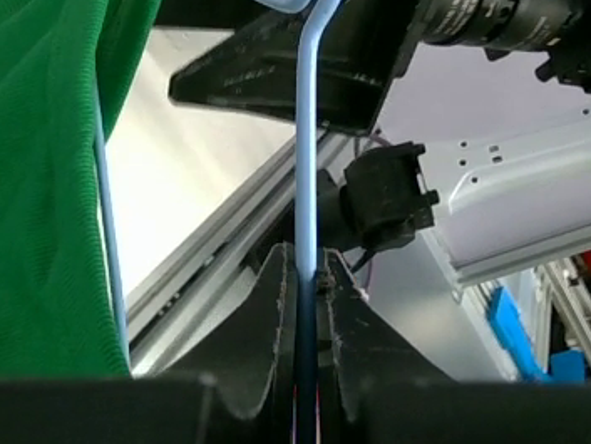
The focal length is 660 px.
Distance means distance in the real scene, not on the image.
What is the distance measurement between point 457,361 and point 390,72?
70.6 cm

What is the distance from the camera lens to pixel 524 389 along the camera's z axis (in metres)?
0.034

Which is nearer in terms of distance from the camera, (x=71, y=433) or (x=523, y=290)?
(x=71, y=433)

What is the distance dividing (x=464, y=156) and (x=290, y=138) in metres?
0.218

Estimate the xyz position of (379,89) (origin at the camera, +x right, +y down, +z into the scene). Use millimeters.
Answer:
(33, -53, 255)

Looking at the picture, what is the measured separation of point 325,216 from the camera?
0.631m

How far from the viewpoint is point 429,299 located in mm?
879

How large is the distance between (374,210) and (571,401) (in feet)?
1.830

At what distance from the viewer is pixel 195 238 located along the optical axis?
1.796 feet

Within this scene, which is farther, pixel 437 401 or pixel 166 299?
pixel 166 299

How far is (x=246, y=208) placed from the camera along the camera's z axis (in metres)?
0.615

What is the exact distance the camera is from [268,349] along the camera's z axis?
8.2cm

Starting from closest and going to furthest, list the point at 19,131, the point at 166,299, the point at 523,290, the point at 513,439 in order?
the point at 513,439 → the point at 19,131 → the point at 166,299 → the point at 523,290

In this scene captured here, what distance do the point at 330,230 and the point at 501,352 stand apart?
0.522 m

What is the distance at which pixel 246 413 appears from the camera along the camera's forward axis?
45 millimetres

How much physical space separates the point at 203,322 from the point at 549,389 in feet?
1.661

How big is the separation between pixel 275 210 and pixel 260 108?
0.389 meters

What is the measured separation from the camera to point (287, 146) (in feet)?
2.329

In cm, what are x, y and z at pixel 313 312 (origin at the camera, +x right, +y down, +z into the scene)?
(0.3, 1.3, 9.8)

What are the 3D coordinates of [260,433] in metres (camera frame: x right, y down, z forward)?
(-0.003, 0.015, 0.049)

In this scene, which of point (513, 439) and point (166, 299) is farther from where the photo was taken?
point (166, 299)

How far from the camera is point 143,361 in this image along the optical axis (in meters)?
0.468

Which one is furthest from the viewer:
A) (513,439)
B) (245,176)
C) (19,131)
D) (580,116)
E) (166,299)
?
(245,176)
